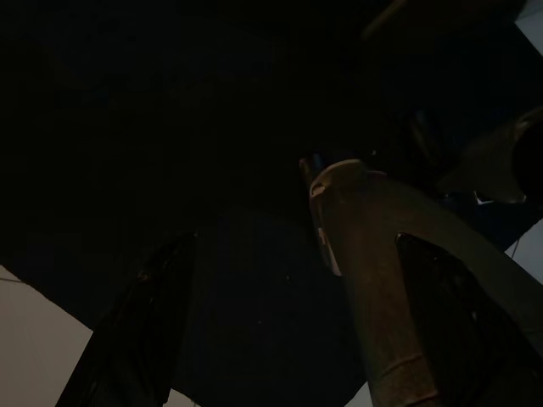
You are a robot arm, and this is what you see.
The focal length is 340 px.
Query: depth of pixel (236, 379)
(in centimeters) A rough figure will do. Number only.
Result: 62
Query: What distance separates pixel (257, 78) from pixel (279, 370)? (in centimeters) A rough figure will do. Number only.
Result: 52
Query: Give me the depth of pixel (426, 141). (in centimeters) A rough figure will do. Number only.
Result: 58
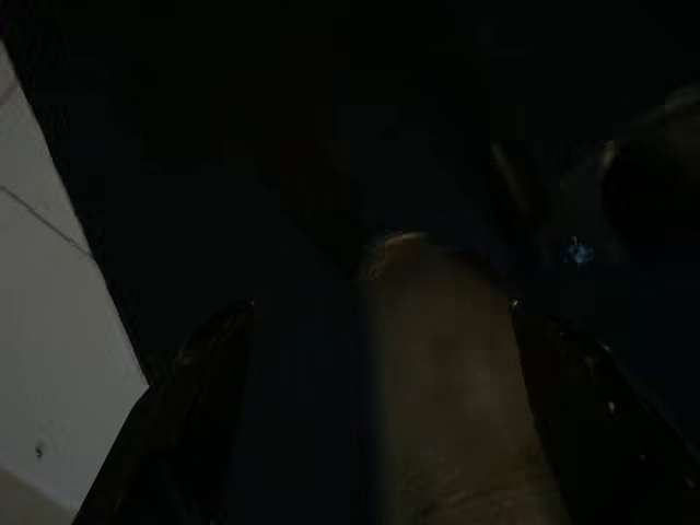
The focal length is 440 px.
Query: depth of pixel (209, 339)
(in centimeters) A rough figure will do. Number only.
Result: 8
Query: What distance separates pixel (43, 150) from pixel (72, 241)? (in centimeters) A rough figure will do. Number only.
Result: 14
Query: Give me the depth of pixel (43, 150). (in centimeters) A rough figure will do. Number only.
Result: 62
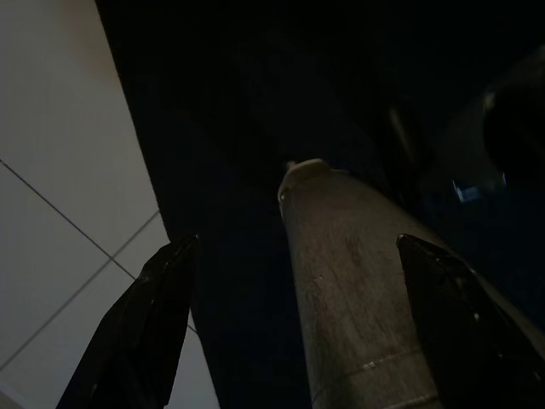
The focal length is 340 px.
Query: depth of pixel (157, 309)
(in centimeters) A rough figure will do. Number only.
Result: 8
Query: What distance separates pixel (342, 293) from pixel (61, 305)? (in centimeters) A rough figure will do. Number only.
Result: 76
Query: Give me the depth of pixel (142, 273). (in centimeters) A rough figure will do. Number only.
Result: 8
